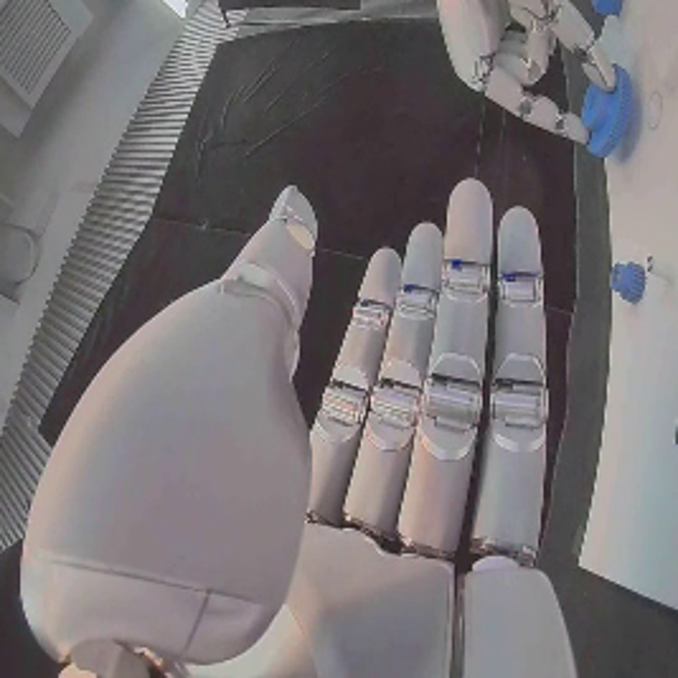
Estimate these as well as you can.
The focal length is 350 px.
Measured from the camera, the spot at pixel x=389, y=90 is 93 cm away.
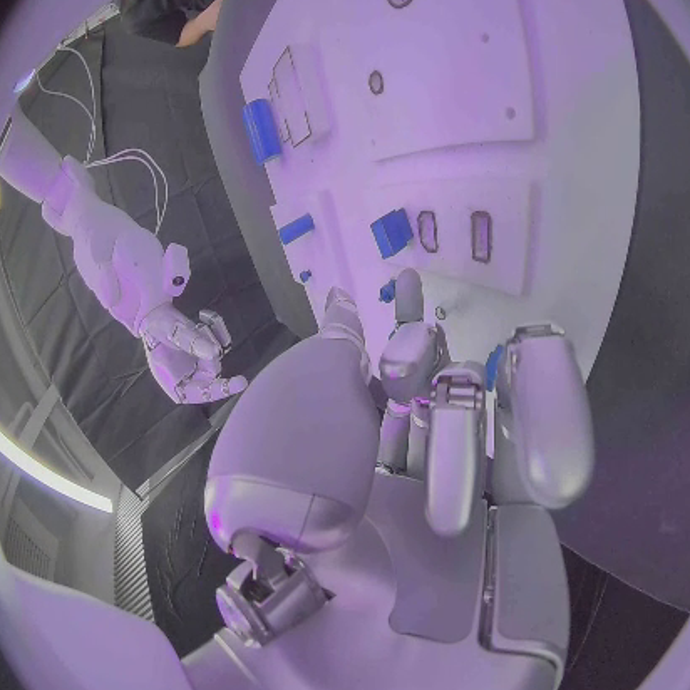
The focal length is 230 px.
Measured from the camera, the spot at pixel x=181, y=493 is 88 cm away.
